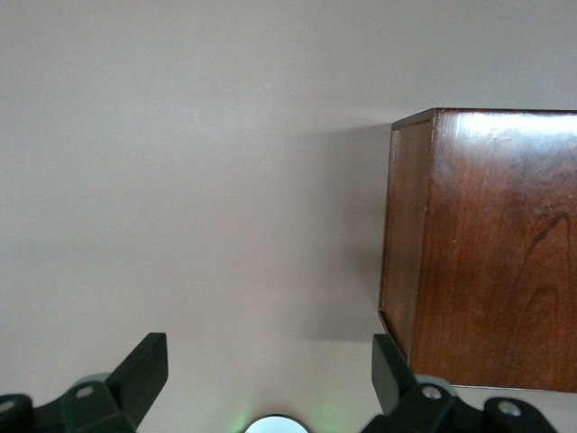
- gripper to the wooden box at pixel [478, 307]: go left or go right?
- right
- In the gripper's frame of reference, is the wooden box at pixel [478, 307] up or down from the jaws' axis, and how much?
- down: 67 millimeters
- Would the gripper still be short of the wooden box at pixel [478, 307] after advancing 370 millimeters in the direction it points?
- no
